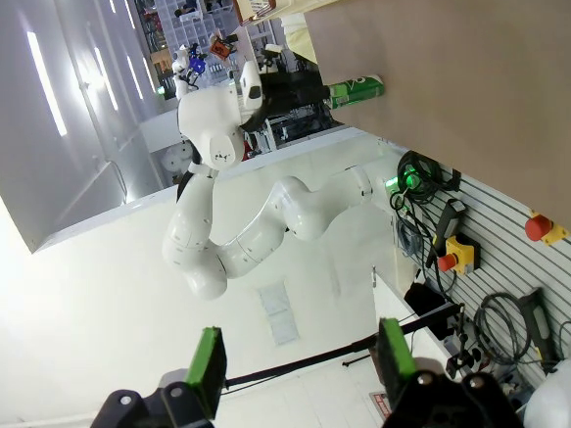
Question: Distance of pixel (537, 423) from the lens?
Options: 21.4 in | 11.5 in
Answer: 11.5 in

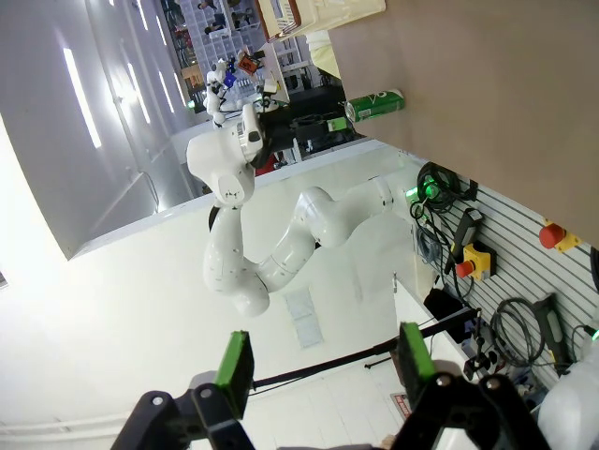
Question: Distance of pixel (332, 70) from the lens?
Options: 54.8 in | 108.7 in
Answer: 54.8 in

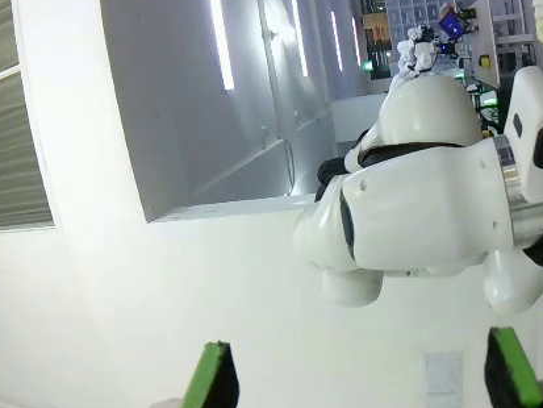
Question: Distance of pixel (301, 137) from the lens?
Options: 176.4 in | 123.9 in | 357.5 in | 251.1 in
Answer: 176.4 in

